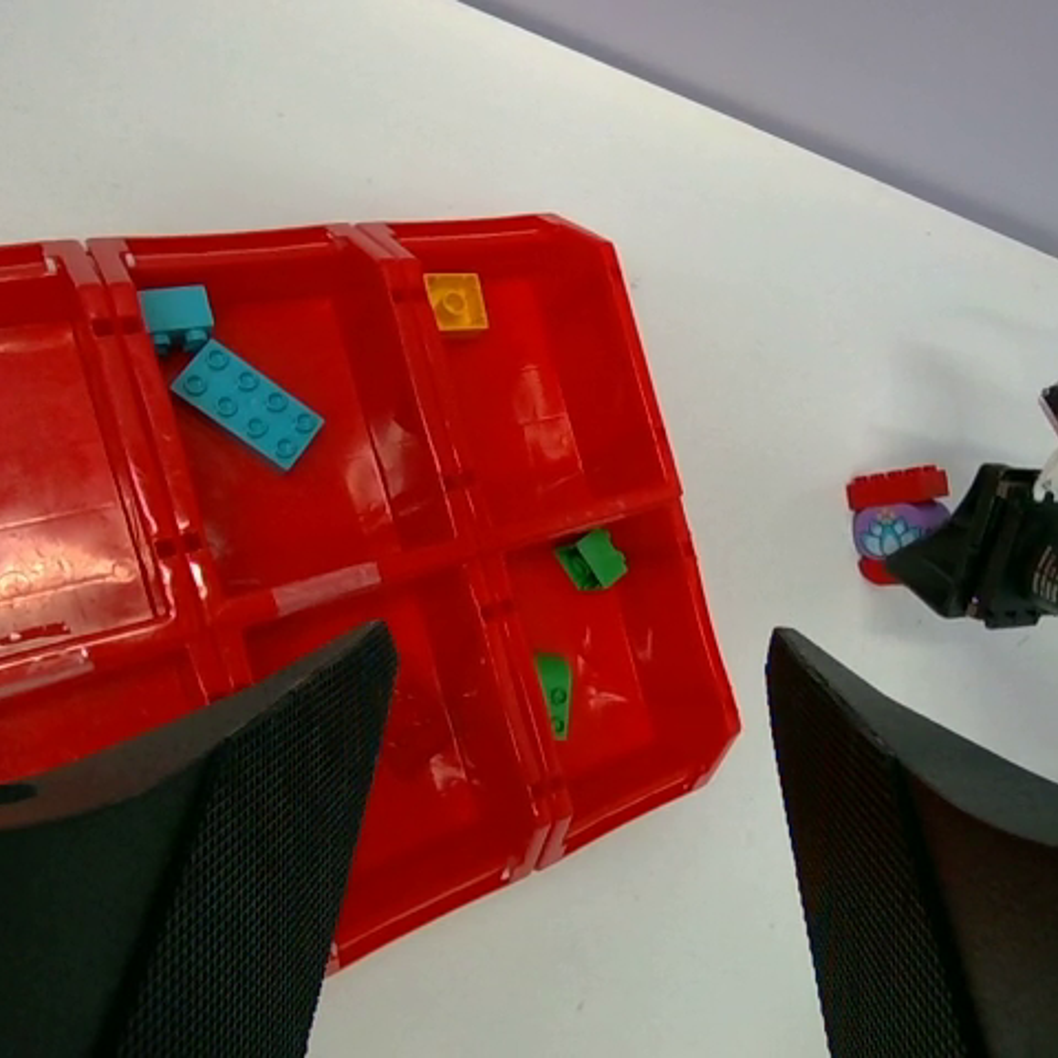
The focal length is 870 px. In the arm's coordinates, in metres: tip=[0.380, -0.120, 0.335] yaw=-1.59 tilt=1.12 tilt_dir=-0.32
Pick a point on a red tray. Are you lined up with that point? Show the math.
Red tray: pixel (111, 556)
Where the gripper would land if it went straight down: (263, 654)
Error right in the picture ≈ -0.069 m
Error up in the picture ≈ 0.043 m
Picture right, in the arm's axes = (cos(yaw), sin(yaw)) = (cos(-1.59), sin(-1.59)) = (-0.019, -1.000)
Picture up, in the arm's axes = (-sin(yaw), cos(yaw)) = (1.000, -0.019)
Move = error right × picture right + error up × picture up = -0.069 × (-0.019, -1.000) + 0.043 × (1.000, -0.019) = (0.044, 0.068) m
New position = tip + move = (0.380, -0.120) + (0.044, 0.068) = (0.424, -0.052) m
Distance to move = √(0.044² + 0.068²) = 0.081 m
Lined up (within 0.02 m)? 0.081 ≥ 0.02, so no
